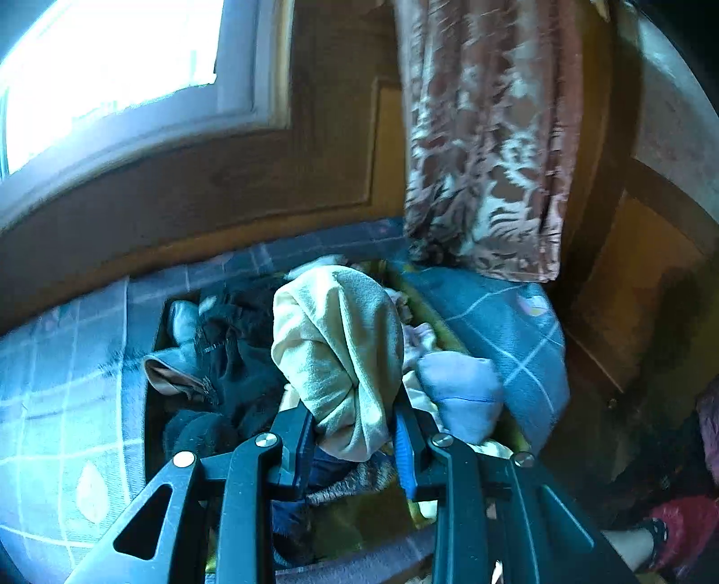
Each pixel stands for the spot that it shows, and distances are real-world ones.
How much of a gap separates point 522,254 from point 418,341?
27.9 centimetres

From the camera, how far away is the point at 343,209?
476 millimetres

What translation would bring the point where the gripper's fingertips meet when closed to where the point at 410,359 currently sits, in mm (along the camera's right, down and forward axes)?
(48, 8, 100)

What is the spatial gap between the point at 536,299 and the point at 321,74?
48.7 cm

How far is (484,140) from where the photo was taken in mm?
302

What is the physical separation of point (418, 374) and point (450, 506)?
0.176 m

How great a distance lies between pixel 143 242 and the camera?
0.344m

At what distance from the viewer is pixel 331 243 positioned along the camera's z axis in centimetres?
44.3

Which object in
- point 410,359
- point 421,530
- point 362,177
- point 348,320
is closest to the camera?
point 348,320

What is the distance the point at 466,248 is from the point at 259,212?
1.125ft

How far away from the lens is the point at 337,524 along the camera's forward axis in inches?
6.06

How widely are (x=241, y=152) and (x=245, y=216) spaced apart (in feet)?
0.351

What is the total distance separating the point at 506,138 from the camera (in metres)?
0.281

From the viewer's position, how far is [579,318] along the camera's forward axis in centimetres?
119.2

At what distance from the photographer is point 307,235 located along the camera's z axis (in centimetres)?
45.4

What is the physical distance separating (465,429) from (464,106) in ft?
1.225

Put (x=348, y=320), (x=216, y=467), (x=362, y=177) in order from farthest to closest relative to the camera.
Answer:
(x=362, y=177), (x=348, y=320), (x=216, y=467)

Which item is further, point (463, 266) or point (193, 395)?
point (463, 266)

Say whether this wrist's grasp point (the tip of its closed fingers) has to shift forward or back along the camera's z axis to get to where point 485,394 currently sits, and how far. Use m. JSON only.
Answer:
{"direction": "forward", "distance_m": 0.055}

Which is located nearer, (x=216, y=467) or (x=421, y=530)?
(x=216, y=467)

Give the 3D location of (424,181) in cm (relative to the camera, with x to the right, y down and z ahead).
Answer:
(10.3, -18.5, 36.2)

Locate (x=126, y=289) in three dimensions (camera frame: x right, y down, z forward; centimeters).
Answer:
(-35.3, -3.1, 32.3)

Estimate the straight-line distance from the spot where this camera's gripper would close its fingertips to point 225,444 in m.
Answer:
0.099

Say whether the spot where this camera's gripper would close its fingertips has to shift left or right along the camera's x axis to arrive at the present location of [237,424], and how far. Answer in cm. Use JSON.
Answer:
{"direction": "left", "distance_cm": 8.0}

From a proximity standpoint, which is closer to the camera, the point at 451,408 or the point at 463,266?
the point at 451,408

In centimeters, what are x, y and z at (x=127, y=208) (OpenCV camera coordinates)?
(-34.6, -15.5, 29.8)

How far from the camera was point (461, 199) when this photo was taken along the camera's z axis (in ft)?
1.211
